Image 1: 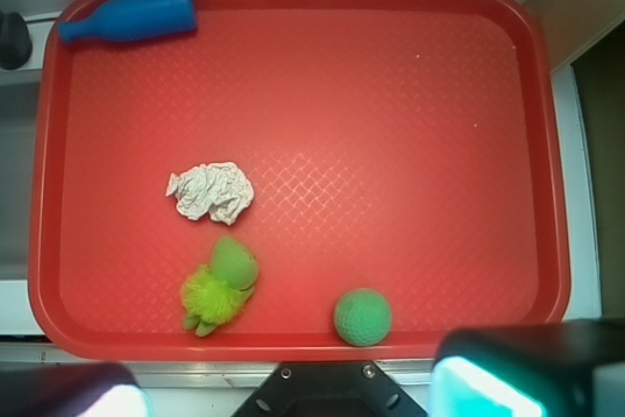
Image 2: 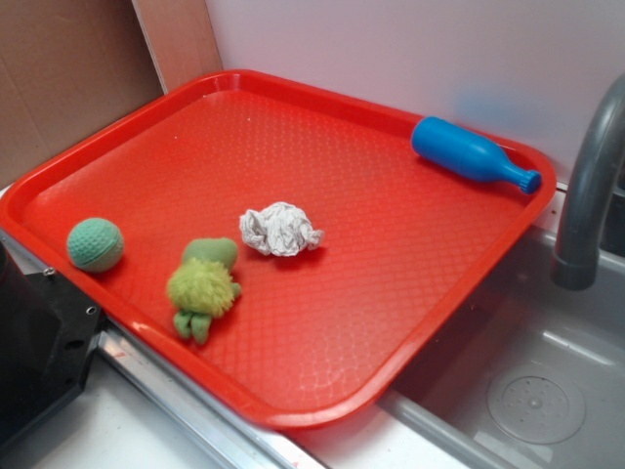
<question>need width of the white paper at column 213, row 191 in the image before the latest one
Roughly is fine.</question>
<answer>Around 42 mm</answer>
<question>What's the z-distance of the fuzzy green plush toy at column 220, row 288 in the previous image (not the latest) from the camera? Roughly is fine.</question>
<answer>Around 270 mm</answer>
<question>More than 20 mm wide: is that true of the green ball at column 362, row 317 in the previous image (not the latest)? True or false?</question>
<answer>True</answer>
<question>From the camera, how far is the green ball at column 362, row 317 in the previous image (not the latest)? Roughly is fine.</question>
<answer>Around 268 mm</answer>
